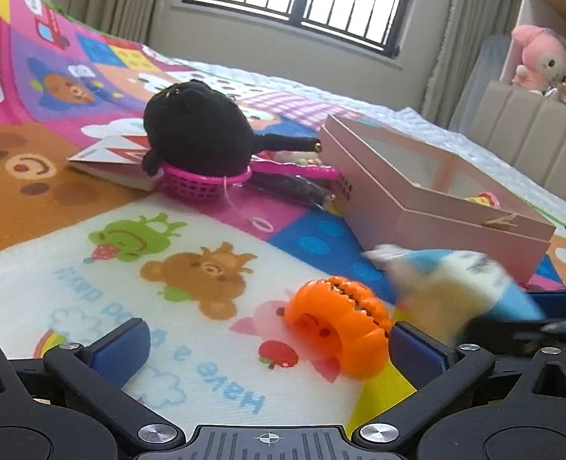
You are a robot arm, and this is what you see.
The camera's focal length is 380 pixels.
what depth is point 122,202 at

The distance between the camera and point 122,202 comes out to 0.25 m.

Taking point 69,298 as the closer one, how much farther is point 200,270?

Compared with point 69,298, point 200,270 is farther from the lens by 0.05 m.

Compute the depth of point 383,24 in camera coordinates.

The z-distance from the camera to point 383,24 is 2.08 m.

